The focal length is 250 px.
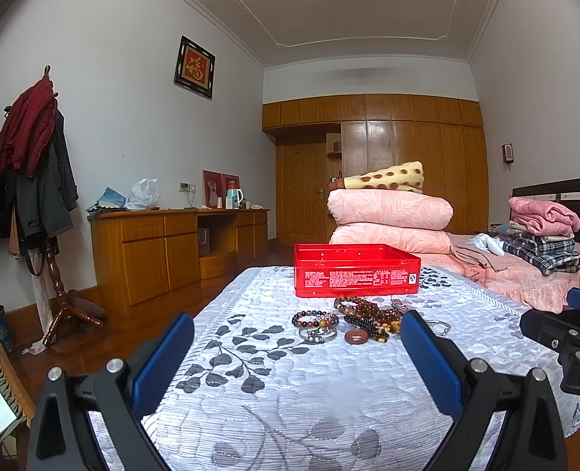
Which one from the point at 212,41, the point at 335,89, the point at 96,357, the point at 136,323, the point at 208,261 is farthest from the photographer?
the point at 335,89

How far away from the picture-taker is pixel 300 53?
3.43 meters

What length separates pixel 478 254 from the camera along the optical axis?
2.967 ft

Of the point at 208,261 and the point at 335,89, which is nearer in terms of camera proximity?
the point at 208,261

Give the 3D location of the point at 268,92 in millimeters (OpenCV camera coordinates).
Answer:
(-390, -2545, 3950)

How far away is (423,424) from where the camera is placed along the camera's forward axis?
0.13m

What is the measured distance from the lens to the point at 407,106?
3.18 meters

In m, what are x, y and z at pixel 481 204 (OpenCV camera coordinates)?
(2.821, -0.484, 2.906)

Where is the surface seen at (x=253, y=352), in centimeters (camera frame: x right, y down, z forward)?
(-4.0, 12.8, 25.2)

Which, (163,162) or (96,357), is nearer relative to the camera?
(96,357)

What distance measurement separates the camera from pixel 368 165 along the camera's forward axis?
350.1 cm

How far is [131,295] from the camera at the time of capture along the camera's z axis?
134.9cm

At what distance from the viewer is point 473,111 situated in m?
2.78

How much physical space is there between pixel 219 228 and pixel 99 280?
53.60 inches

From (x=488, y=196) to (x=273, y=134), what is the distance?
3.75m

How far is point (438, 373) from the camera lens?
0.07 metres

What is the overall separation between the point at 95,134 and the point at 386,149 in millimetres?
3557

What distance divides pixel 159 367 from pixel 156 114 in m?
2.52

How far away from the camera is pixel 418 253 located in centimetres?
112.2

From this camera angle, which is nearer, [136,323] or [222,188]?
[136,323]

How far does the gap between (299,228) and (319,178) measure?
3.069ft

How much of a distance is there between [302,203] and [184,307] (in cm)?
321.0

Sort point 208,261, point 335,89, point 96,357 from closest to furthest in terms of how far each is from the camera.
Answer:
1. point 96,357
2. point 208,261
3. point 335,89
